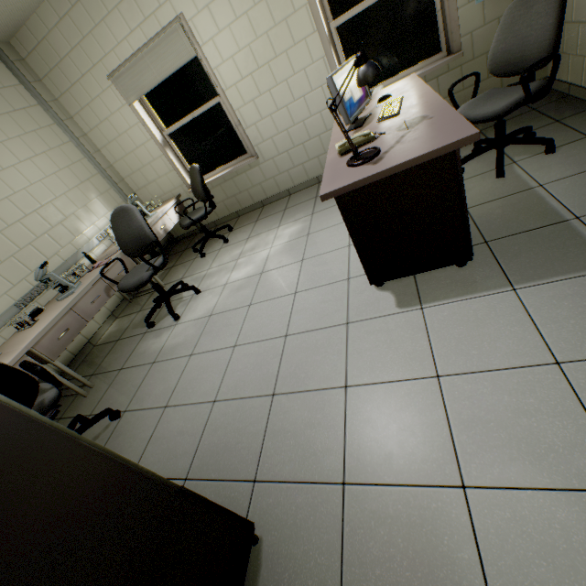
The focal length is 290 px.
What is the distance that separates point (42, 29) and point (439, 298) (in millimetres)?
5606

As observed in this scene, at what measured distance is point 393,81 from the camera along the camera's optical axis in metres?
3.60

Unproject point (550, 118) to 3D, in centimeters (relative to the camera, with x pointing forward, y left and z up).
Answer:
(282, -248, 168)

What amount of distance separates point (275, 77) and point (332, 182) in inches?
112

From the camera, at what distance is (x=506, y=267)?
71.6 inches

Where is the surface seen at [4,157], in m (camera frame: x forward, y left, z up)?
(3.48, 3.43, 1.62)

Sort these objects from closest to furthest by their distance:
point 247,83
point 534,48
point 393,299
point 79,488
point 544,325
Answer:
point 79,488 < point 544,325 < point 393,299 < point 534,48 < point 247,83

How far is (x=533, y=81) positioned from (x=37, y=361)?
16.5 feet

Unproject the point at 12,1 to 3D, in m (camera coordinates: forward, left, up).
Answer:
(3.18, 3.05, 3.17)

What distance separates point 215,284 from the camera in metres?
3.55

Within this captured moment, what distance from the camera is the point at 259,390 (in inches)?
79.4

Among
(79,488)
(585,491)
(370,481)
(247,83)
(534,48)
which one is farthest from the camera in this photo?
(247,83)

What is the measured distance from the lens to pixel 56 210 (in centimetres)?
386

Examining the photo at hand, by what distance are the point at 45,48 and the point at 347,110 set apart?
14.4 feet

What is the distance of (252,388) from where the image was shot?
6.75ft

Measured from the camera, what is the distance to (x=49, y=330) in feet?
9.36

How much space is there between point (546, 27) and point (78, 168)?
213 inches

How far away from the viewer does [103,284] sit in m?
3.44

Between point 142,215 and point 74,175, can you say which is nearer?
point 142,215

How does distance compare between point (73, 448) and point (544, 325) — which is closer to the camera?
point (73, 448)

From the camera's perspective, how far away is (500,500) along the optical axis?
1.09m

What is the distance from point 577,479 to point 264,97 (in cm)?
448

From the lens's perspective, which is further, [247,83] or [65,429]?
[247,83]
